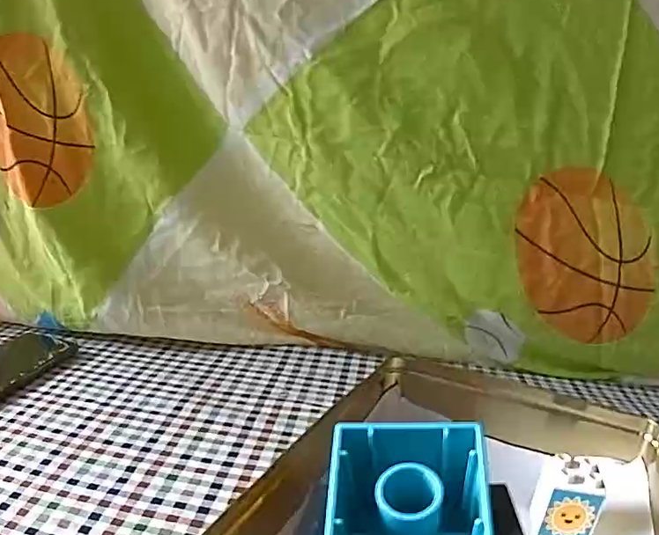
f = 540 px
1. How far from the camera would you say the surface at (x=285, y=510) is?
24.3 cm.
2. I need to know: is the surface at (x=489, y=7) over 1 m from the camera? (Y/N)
N.
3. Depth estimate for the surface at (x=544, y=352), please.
48.0 cm.
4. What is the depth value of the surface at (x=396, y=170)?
43.8 cm.
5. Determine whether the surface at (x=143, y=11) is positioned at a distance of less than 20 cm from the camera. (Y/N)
N.
